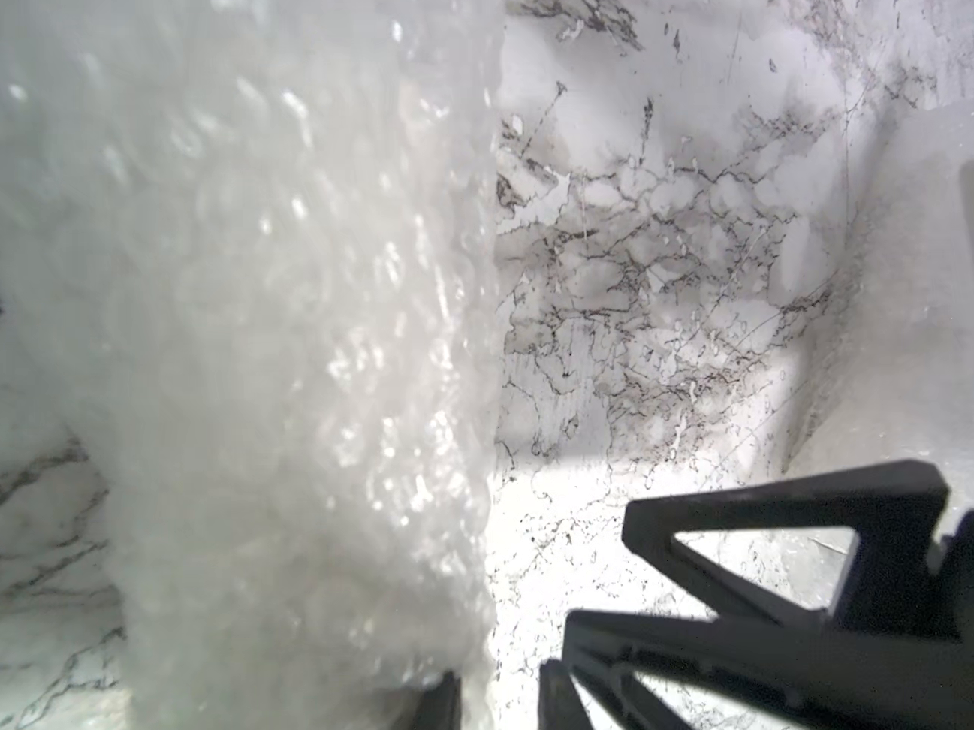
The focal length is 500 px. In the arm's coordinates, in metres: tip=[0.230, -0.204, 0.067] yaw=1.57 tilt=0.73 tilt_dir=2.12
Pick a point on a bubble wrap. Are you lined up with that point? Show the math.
Bubble wrap: pixel (919, 381)
Going straight down, the gripper lands at: (469, 672)
Offset right in the image ≈ 0.291 m
Offset up in the image ≈ 0.039 m
Image right, in the arm's axes = (cos(yaw), sin(yaw)) = (cos(1.57), sin(1.57)) = (0.001, 1.000)
Image up, in the arm's axes = (-sin(yaw), cos(yaw)) = (-1.000, 0.001)
Move = offset right * image right + offset up * image up = 0.291 * (0.001, 1.000) + 0.039 * (-1.000, 0.001) = (-0.039, 0.291) m
Target = tip + move = (0.230, -0.204) + (-0.039, 0.291) = (0.191, 0.087) m
Distance to move = sqrt((-0.039)^2 + 0.291^2) = 0.294 m
Lined up (within 0.02 m)? 0.294 >= 0.02, so no
